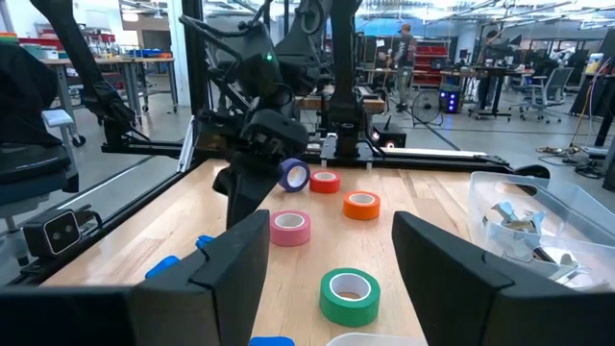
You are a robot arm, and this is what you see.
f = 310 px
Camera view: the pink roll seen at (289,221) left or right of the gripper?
Confirmed: left.
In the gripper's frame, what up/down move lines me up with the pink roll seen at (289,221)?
It's 17.2 cm down.
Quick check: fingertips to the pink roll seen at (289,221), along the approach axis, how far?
Approx. 31.0 cm.
